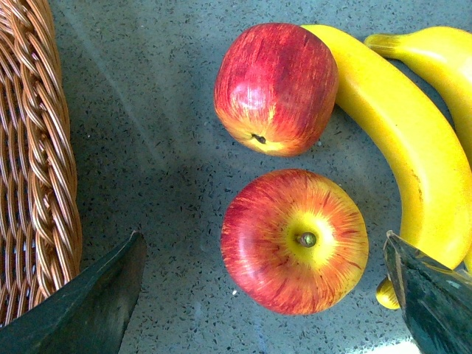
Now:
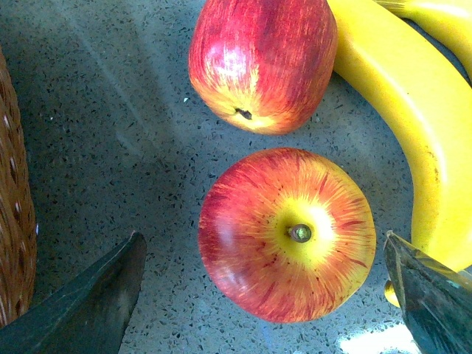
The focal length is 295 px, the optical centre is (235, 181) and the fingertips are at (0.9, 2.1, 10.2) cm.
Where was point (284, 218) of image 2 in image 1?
[295, 227]
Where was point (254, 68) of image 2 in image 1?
[272, 105]
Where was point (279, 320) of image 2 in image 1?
[289, 311]
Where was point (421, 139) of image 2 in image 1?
[407, 163]
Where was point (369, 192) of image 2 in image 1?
[364, 207]
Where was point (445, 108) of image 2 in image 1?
[427, 139]
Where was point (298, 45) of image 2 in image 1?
[307, 87]
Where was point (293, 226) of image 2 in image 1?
[301, 233]
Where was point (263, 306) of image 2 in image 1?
[277, 298]
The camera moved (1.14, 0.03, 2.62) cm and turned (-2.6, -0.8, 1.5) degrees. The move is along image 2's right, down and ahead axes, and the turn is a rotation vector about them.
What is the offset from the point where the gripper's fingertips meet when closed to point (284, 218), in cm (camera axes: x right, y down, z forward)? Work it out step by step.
Same point in image 1: (295, 227)
Lens distortion: small
Corrected for the turn = (295, 227) rotated by (2.6, 0.8, -1.5) degrees = (300, 212)
Disparity in x = 300 − 284 = 16 px
Pixels from centre = 300 − 235 = 65 px
Depth = (focal length × move right − pixels from centre × move ahead) ÷ disparity = (295 × 1.14 − 65 × 2.62) ÷ 16 = (336.3 − 170.3) ÷ 16 = 166 ÷ 16 = 10.4 cm
Right of the camera = (x − centre x) × depth ÷ focal length = (284 − 235) × 10.4 ÷ 295 = 1.7 cm
Down from the camera = (y − centre y) × depth ÷ focal length = (218 − 181) × 10.4 ÷ 295 = 1.3 cm
From the fingertips = (right, down, depth) − fingertips = (1.7, 1.3, 10.4) − (0.9, 2.1, 10.2) = (0.8, -0.8, 0.2) cm
Between the fingers? maybe
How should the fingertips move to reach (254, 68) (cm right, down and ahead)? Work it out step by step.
Same point in image 1: (272, 105)
Lens distortion: small
Corrected for the turn = (272, 105) rotated by (2.6, 0.8, -1.5) degrees = (274, 89)
Disparity in y = 89 − 68 = 21 px
Pixels from centre = 89 − 181 = -92 px
Depth = (focal length × move down − pixels from centre × move ahead) ÷ disparity = (295 × 0.03 − (-92) × 2.62) ÷ 21 = (8.85 − (-241.04)) ÷ 21 = 249.89 ÷ 21 = 11.9 cm
Right of the camera = (x − centre x) × depth ÷ focal length = (254 − 235) × 11.9 ÷ 295 = 0.8 cm
Down from the camera = (y − centre y) × depth ÷ focal length = (68 − 181) × 11.9 ÷ 295 = -4.6 cm
From the fingertips = (right, down, depth) − fingertips = (0.8, -4.6, 11.9) − (0.9, 2.1, 10.2) = (-0.1, -6.7, 1.7) cm
Between the fingers? no
